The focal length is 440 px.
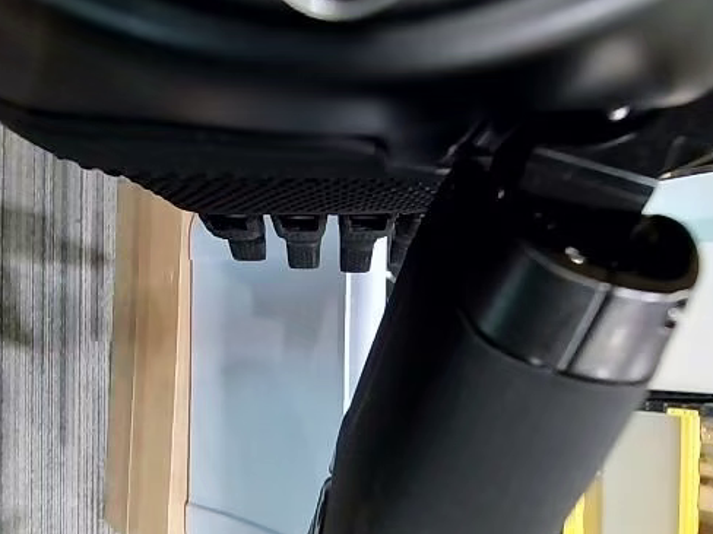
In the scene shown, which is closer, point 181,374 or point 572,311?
point 572,311

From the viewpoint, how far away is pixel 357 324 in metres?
0.35

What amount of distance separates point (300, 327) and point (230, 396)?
14.8 cm

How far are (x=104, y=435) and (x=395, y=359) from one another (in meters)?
0.72

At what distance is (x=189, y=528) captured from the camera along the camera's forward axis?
522 mm

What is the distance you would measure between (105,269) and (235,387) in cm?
32.5

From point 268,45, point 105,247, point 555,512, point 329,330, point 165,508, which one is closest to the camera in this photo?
point 268,45

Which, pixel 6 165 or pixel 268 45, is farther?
pixel 6 165

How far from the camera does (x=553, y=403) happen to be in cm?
5.8

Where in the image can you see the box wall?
(263, 387)

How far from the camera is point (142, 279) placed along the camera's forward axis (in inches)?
23.48

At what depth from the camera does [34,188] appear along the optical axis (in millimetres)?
572

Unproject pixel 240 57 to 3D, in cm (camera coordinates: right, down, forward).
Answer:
(-1.2, -2.2, 4.7)

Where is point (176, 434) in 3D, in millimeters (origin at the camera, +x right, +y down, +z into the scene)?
(-228, 211, 529)

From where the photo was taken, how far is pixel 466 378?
61 millimetres

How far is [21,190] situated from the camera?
1.834 feet

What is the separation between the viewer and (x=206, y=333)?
513 millimetres

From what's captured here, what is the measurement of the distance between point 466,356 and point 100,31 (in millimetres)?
56
